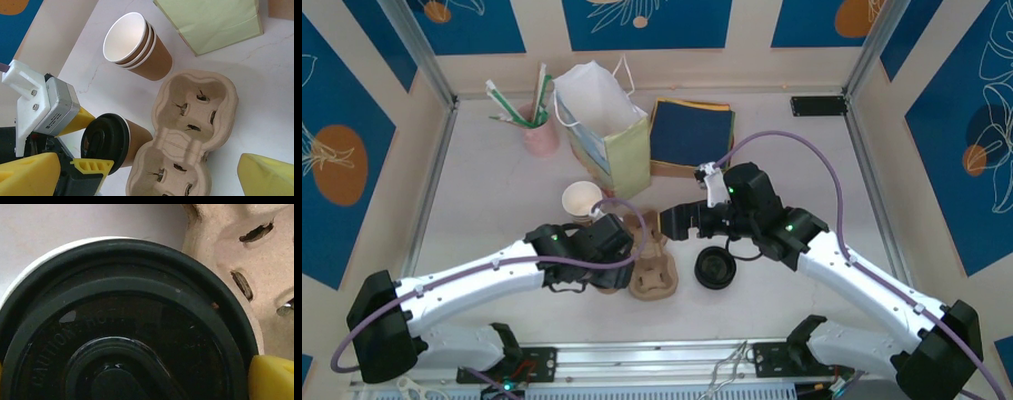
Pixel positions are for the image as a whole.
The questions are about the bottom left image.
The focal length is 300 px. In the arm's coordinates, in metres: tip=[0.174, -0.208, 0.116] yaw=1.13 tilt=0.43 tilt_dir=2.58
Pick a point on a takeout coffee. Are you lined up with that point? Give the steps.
Takeout coffee: at (120, 345)
Going straight down, the gripper lands at: (125, 372)
Error right in the picture ≈ -0.002 m
Error up in the picture ≈ 0.013 m
Picture right, in the arm's axes = (cos(yaw), sin(yaw)) = (cos(1.13), sin(1.13)) = (0.427, 0.904)
Picture up, in the arm's axes = (-sin(yaw), cos(yaw)) = (-0.904, 0.427)
Move = error right × picture right + error up × picture up = -0.002 × (0.427, 0.904) + 0.013 × (-0.904, 0.427) = (-0.013, 0.004) m
Target = tip + move = (0.174, -0.208) + (-0.013, 0.004) = (0.161, -0.204) m
Distance to move = √((-0.013)² + 0.004²) = 0.014 m
Lined up (within 0.02 m)? 0.014 < 0.02, so yes
